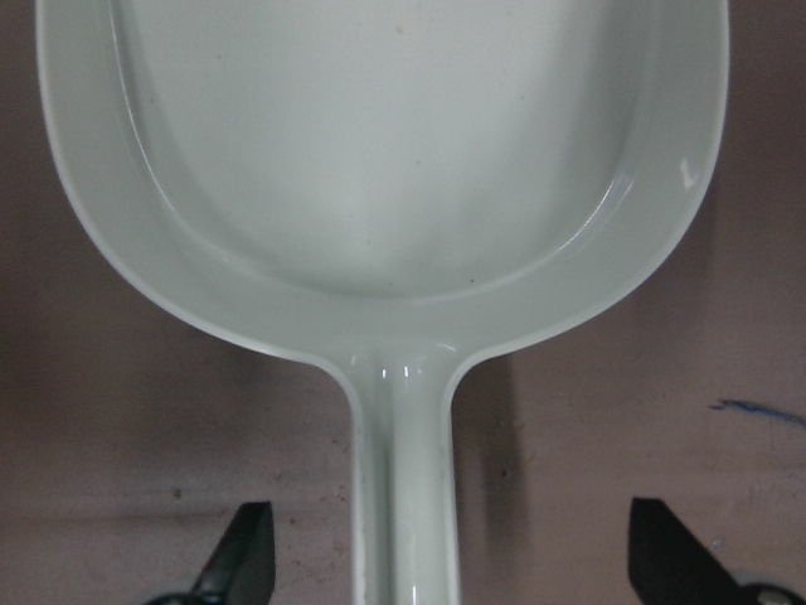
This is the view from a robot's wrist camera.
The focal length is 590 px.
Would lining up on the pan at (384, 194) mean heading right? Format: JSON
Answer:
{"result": false}
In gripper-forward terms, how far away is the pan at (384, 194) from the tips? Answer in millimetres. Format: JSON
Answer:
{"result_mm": 84}
